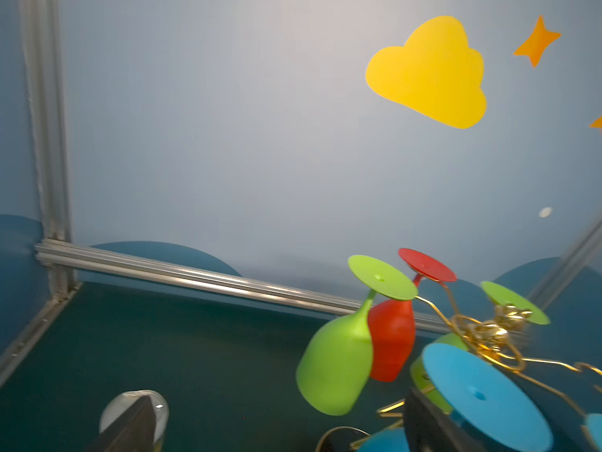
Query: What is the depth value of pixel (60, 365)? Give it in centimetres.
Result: about 34.8 centimetres
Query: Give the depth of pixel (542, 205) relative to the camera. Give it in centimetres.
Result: about 68.1 centimetres
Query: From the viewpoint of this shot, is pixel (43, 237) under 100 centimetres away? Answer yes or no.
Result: yes
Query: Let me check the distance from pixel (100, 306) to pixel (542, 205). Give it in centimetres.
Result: about 97.5 centimetres
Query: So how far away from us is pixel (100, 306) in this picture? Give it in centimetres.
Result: about 45.3 centimetres
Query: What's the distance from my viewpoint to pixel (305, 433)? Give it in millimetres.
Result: about 403 millimetres
